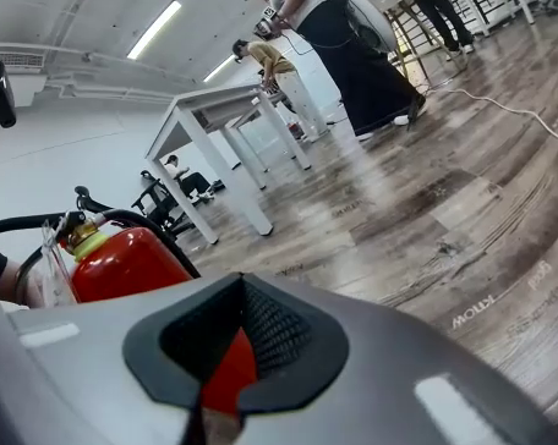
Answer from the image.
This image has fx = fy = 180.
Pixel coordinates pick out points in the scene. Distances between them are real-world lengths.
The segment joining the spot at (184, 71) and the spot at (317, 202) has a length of five hundred seventy centimetres.
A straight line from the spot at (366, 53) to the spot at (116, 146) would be three hundred sixty-seven centimetres long.
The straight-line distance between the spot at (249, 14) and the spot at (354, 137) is five hundred twenty-two centimetres.
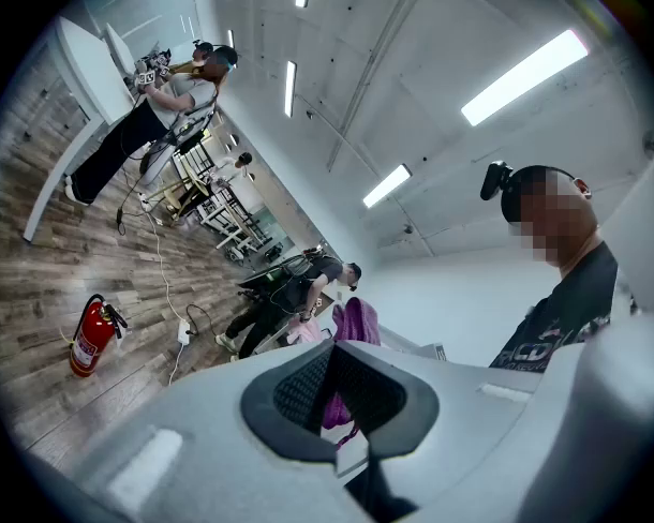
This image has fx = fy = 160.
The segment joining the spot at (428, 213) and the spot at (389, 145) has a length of one hundred thirty centimetres.
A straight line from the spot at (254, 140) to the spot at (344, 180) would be two hundred seventy-three centimetres long.
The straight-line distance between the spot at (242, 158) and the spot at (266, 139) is two hundred forty-three centimetres.
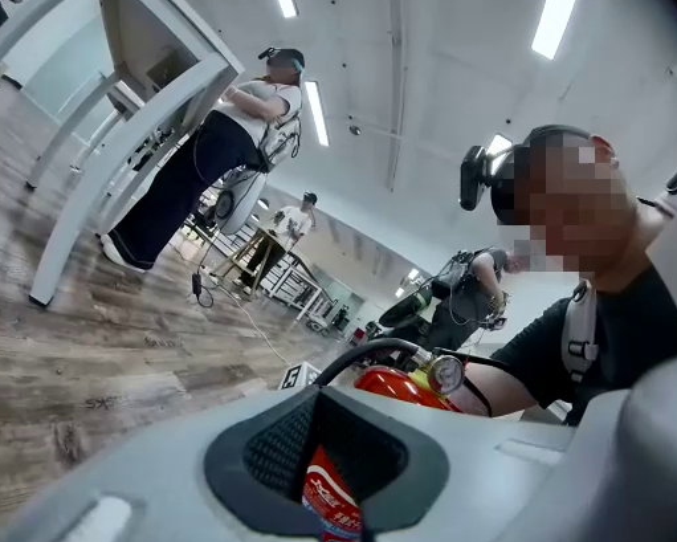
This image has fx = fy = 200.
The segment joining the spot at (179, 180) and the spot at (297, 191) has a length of four hundred eighteen centimetres.
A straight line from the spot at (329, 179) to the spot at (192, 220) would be three hundred nine centimetres long.
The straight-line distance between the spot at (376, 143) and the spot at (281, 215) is two hundred thirty-four centimetres.
